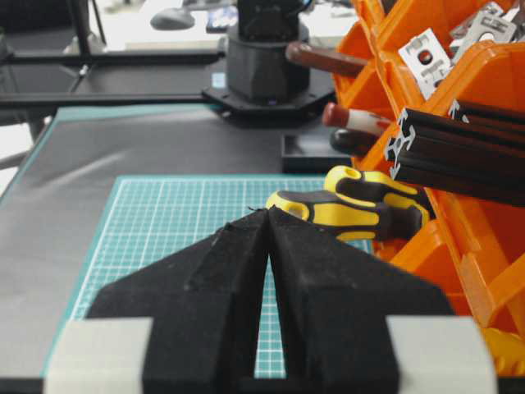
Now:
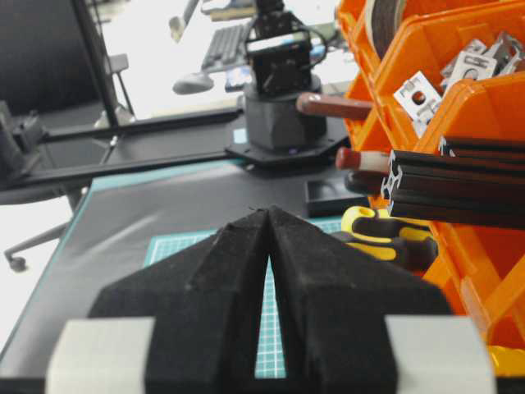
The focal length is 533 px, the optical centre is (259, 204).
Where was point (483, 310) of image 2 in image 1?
[487, 291]
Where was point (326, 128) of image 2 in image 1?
[309, 82]
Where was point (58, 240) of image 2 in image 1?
[17, 169]
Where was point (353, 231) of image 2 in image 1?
[337, 191]
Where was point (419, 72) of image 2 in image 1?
[429, 30]
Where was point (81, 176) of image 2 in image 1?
[46, 103]
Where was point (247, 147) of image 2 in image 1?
[225, 93]
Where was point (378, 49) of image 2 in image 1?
[384, 1]
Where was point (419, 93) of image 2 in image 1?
[426, 53]
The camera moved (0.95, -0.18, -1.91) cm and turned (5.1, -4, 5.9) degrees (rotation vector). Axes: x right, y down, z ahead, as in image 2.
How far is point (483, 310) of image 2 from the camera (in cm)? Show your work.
Match in image 1: (487, 291)
Lens distortion: small
Without the rotation = (487, 291) rotated by (-5.1, 4, -5.9) degrees = (548, 317)
Parallax in x = 548 − 483 = 65 px
Pixels from centre = 548 − 259 = 289 px
Depth = (focal length × move right − pixels from centre × move ahead) ÷ parallax = (533 × 0.95 − 289 × (-1.91)) ÷ 65 = (506.35 − (-551.99)) ÷ 65 = 1058.34 ÷ 65 = 16.3 cm
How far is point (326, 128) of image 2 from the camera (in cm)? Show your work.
Match in image 1: (309, 82)
Lens distortion: small
Without the rotation = (309, 82) rotated by (-5.1, 4, -5.9) degrees = (335, 124)
Parallax in x = 335 − 326 = 9 px, too small to triangulate
Depth ≈ 76.8 cm
